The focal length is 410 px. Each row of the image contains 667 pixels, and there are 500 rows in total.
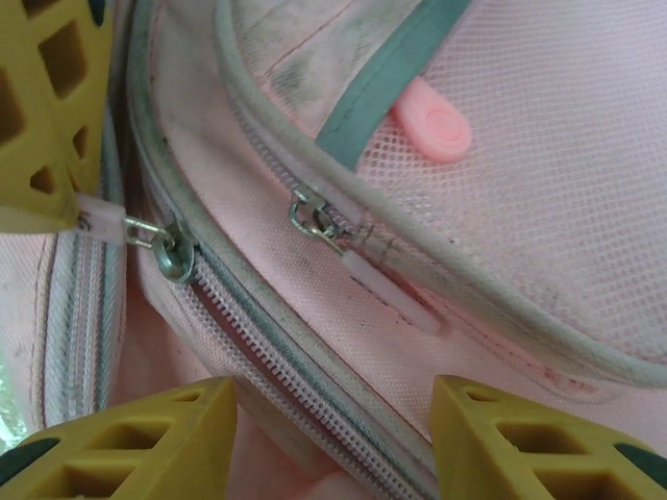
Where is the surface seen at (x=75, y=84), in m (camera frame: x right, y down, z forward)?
(-0.043, -0.027, 0.067)

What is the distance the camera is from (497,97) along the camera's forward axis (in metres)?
0.10

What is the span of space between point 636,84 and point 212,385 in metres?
0.14

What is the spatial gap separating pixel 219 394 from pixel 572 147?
0.346 ft

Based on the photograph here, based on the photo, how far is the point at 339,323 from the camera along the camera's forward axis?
94 mm

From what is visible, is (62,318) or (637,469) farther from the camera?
(62,318)

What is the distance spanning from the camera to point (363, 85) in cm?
9.4

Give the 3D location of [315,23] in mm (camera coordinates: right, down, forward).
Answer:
(-5, -55, 99)

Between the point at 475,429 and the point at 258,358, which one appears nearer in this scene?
the point at 475,429

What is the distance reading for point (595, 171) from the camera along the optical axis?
0.345 ft

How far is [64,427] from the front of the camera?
0.224 ft

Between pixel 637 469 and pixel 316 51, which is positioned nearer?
pixel 637 469

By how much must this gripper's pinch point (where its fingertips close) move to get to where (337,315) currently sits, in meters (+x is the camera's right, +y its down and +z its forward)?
(-0.001, -0.020, 0.001)

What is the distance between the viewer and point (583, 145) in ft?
0.35

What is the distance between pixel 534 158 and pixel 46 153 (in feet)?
0.34

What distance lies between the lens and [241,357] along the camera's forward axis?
9.4 cm

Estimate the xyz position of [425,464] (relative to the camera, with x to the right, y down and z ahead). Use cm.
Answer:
(2.1, 5.0, 9.4)

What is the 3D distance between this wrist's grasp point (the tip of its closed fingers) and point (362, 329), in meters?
0.02

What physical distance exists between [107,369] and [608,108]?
0.14 meters

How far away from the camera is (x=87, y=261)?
0.09m

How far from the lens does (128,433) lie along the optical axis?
2.86 inches

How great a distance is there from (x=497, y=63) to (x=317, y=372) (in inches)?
3.64

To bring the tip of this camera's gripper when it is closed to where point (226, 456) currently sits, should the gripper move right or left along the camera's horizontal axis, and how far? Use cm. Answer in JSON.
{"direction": "left", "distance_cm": 2.5}

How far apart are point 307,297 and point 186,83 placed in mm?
60
